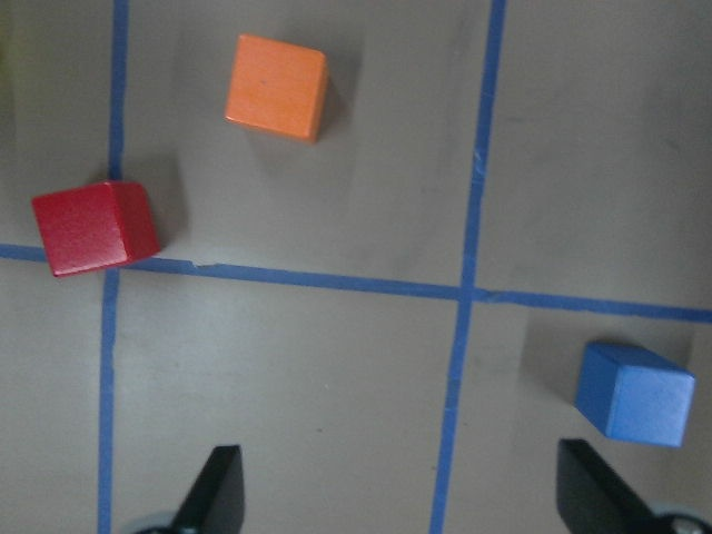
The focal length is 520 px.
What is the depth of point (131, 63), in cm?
33.8
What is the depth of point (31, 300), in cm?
36.0
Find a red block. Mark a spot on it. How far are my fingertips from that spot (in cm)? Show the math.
Where the fingertips would meet: at (396, 453), depth ≈ 16.0 cm
Red block: at (95, 227), depth ≈ 30.4 cm
Forward = object depth - fingertip depth = 30.4 - 16.0 = 14.4 cm
Right of the fingertips ≈ -16.6 cm
Down from the fingertips ≈ -8.1 cm
Straight-line distance = √(forward² + right² + down²) = √(14.4² + (-16.6)² + (-8.1)²) = 23.4 cm
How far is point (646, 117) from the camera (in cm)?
34.7
